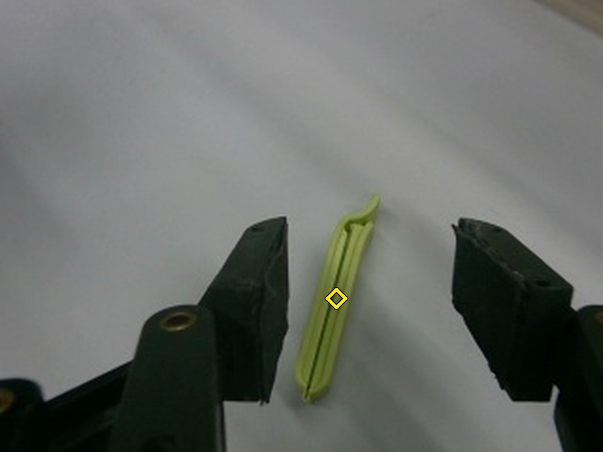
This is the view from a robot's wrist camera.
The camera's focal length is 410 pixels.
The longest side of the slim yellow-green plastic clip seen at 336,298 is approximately 2.4 in.
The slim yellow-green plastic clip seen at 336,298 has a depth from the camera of 4.8 in.
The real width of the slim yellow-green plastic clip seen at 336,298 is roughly 0.4 in.
